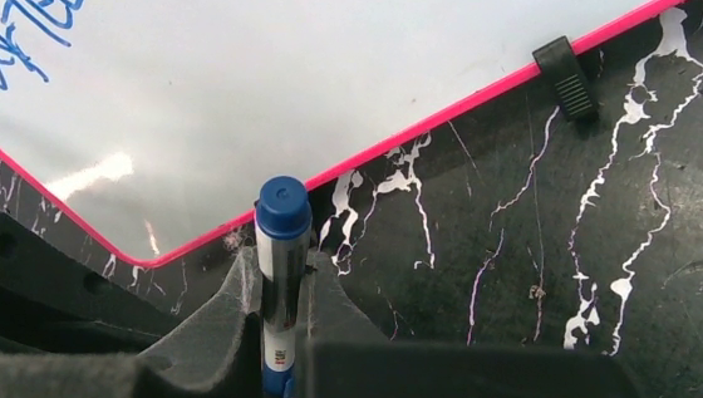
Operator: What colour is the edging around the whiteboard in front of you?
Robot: Bright pink
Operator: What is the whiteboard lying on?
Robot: A black marbled surface
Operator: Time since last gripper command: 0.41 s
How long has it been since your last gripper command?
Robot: It has been 0.41 s since my last gripper command.
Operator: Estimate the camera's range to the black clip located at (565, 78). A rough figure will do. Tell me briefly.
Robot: Roughly 209 mm from the viewpoint.
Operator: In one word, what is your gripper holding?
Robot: Marker
